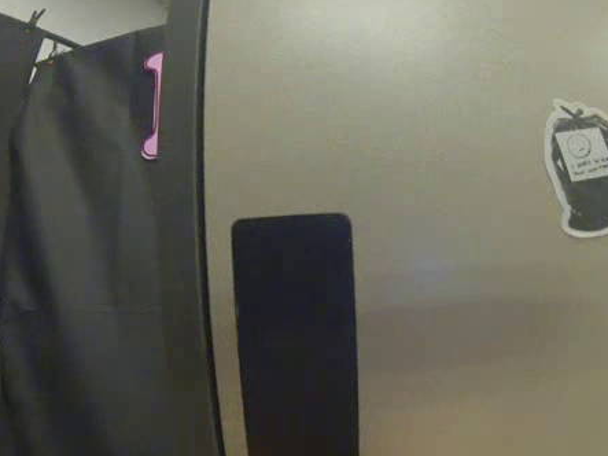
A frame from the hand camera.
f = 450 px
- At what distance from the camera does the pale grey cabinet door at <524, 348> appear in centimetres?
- From the viewpoint of this photo, the pale grey cabinet door at <524, 348> is 12.1cm away.
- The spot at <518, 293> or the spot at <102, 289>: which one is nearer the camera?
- Looking at the spot at <518, 293> and the spot at <102, 289>, the camera sits closer to the spot at <518, 293>.
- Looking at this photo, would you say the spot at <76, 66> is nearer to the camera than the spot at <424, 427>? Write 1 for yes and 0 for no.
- 0
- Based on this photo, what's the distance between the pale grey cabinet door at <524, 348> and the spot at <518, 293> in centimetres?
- The vector from the pale grey cabinet door at <524, 348> to the spot at <518, 293> has a length of 2.0cm.
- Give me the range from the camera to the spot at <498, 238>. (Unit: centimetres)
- The spot at <498, 238> is at a depth of 12.6cm.
